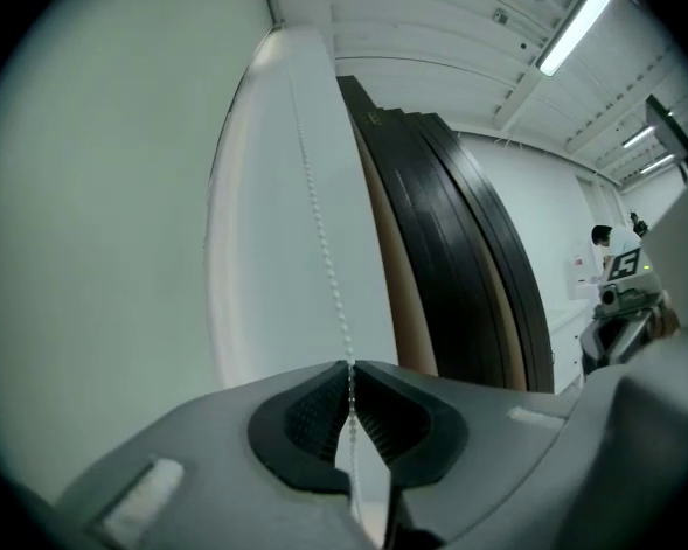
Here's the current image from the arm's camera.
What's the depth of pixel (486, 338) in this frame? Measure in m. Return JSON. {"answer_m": 0.335}
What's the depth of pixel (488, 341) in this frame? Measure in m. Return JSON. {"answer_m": 0.333}
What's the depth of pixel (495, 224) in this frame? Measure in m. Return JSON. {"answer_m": 0.370}
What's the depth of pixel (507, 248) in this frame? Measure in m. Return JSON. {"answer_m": 0.360}
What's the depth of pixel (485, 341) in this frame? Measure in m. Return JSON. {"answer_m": 0.334}
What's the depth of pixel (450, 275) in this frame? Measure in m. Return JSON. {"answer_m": 0.359}
